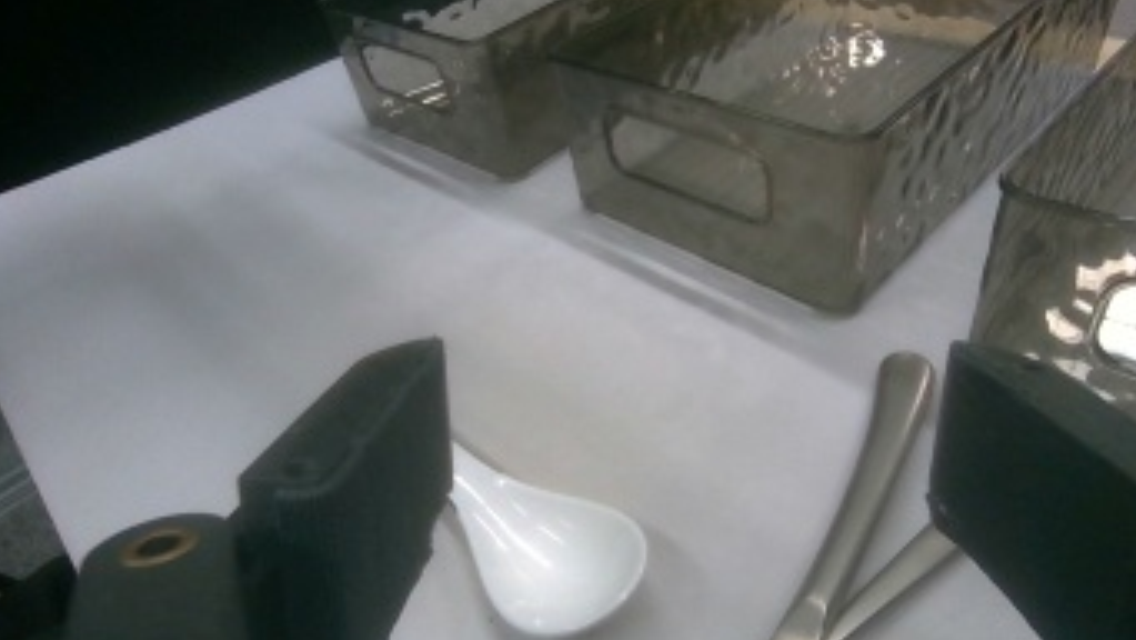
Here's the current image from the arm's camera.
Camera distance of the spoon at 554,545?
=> 0.221 m.
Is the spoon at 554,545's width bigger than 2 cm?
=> Yes.
